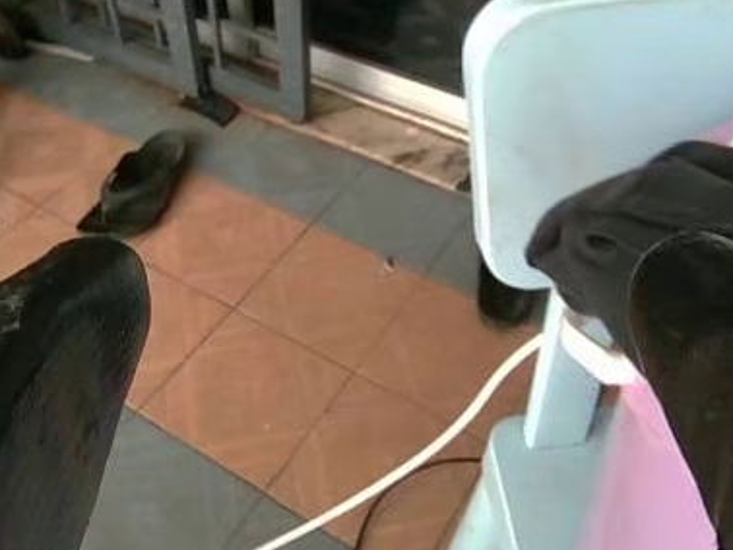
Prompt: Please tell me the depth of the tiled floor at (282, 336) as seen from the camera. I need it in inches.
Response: The tiled floor at (282, 336) sits about 39.9 inches away.

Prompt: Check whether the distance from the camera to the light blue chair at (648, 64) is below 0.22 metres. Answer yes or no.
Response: No

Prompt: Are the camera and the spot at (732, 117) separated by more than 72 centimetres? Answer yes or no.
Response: No

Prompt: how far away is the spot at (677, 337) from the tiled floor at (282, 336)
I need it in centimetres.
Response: roughly 93.5 centimetres

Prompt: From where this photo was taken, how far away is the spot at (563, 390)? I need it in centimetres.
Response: Estimated at 53.2 centimetres.

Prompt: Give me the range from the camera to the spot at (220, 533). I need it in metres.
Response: I'd estimate 0.869 metres.

